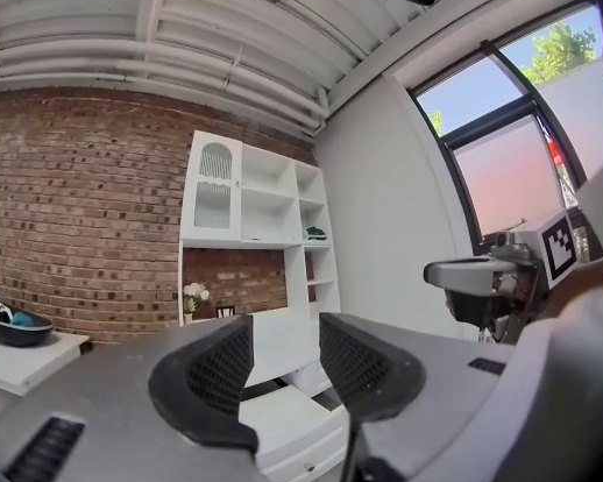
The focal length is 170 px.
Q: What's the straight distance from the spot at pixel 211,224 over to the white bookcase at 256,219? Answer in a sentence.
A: In the real scene, the spot at pixel 211,224 and the white bookcase at 256,219 are separated by 0.46 metres, point to point.
